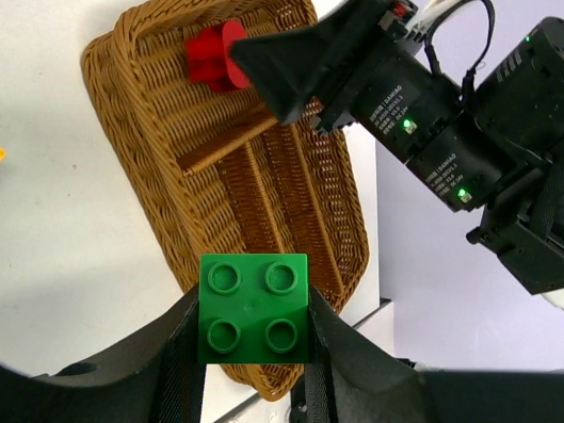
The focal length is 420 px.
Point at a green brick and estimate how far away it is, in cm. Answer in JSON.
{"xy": [252, 294], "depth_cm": 12.2}
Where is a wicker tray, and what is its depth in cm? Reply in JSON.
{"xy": [228, 180], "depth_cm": 43.9}
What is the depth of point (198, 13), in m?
0.359
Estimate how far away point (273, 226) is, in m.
0.434
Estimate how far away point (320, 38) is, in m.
0.268
